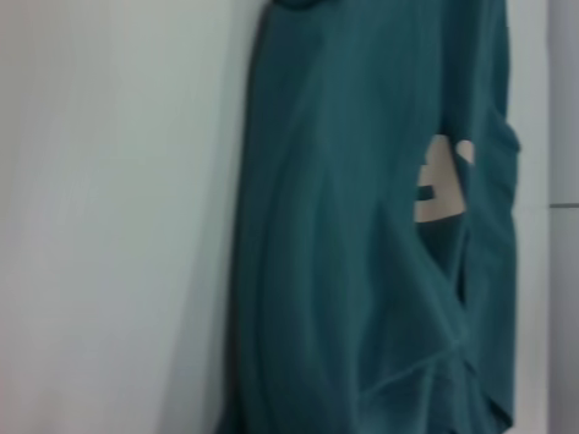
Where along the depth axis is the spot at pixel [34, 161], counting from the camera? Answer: ~15.3 cm
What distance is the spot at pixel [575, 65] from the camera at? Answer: ~97.4 cm
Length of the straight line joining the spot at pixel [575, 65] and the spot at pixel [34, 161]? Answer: ~93.7 cm
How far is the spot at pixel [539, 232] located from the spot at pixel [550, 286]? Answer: ~11.9 cm
